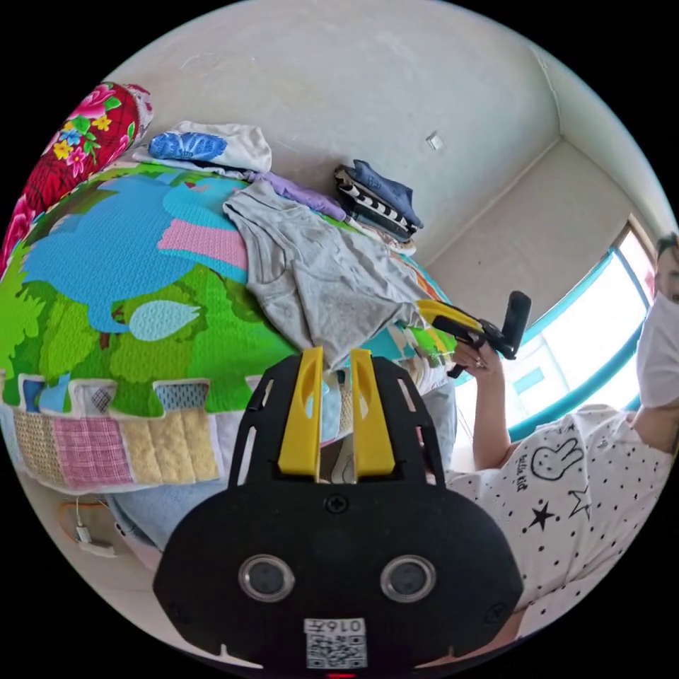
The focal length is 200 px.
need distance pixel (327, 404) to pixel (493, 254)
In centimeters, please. 258.9 cm
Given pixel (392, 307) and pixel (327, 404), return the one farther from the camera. pixel (392, 307)
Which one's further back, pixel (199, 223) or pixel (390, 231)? pixel (390, 231)
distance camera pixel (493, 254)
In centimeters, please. 179.0 cm
